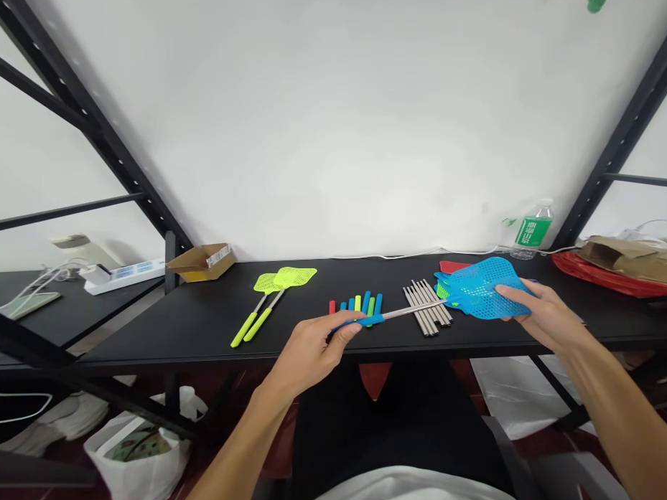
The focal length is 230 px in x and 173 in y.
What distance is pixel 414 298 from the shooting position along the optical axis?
49.7 centimetres

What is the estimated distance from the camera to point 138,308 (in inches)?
25.04

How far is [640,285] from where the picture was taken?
0.373 m

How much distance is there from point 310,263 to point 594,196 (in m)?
0.843

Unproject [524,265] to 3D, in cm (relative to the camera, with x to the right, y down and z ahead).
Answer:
(58.5, 6.4, 60.6)

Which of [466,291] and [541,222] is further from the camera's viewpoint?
[541,222]

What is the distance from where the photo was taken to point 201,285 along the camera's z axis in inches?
27.81

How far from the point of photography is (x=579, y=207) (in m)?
0.526

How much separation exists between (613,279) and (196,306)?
0.956 m

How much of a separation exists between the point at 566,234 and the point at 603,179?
0.212 meters

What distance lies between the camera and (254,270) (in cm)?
74.6

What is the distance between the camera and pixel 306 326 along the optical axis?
0.275 meters

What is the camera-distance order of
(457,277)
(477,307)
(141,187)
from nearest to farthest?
1. (477,307)
2. (457,277)
3. (141,187)

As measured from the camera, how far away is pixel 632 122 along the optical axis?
1.246 ft

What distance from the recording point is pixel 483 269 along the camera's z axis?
0.957 feet

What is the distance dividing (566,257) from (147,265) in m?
1.194

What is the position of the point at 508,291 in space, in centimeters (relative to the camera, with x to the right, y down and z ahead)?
(22.5, 7.0, 25.7)

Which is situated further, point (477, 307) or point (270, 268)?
point (270, 268)

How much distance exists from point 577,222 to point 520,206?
0.588 feet

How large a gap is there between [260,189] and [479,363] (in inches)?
50.76

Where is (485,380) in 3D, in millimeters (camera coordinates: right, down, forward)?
(641, 736, 864)

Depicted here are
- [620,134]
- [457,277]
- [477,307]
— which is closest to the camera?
[477,307]

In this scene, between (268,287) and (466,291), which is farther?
(268,287)
